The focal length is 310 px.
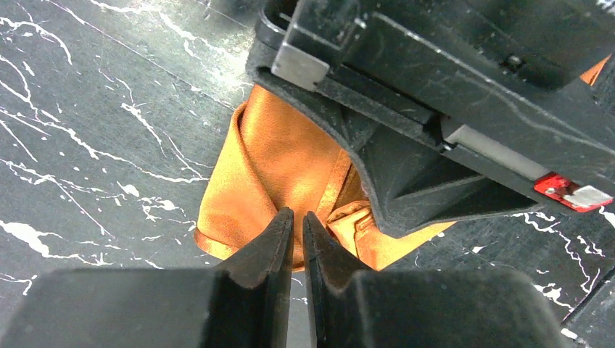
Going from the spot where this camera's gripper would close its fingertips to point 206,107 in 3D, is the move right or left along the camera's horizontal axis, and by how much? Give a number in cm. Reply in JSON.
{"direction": "left", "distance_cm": 4.9}

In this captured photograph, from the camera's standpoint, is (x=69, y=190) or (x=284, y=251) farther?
(x=69, y=190)

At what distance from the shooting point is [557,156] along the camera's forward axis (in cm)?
6.8

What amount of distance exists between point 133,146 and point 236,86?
0.067m

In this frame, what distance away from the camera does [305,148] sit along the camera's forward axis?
6.29 inches

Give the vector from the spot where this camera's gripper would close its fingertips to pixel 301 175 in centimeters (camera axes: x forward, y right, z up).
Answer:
(1.6, 0.2, 1.8)

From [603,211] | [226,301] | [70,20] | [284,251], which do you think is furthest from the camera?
[603,211]

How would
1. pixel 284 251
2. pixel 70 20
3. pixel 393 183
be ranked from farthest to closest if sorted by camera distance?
pixel 70 20 → pixel 393 183 → pixel 284 251

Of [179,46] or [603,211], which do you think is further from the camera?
[603,211]

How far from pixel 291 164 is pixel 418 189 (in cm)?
6.7

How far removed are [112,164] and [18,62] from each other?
6.5 centimetres

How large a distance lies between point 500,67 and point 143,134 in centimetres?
16.7

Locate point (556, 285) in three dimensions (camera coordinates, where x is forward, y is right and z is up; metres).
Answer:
(0.218, 0.180, -0.076)

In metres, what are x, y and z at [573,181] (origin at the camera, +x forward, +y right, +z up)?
(0.077, 0.068, -0.001)

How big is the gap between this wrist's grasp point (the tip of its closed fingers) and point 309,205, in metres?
0.022

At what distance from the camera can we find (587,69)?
0.216 feet

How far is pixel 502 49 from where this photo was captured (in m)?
0.061

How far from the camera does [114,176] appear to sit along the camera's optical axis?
0.176m

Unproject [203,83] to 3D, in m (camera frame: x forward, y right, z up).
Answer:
(0.165, -0.052, 0.050)

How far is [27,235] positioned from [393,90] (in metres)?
0.219

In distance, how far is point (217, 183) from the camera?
0.537 ft

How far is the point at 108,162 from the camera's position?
173 mm

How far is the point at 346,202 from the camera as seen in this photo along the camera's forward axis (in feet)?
0.553

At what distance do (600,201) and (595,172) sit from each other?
14 mm

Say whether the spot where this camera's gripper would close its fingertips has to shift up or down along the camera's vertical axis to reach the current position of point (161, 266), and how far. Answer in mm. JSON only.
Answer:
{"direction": "down", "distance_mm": 38}

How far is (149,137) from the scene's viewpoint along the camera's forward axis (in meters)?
0.171

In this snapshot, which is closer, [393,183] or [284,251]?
[284,251]
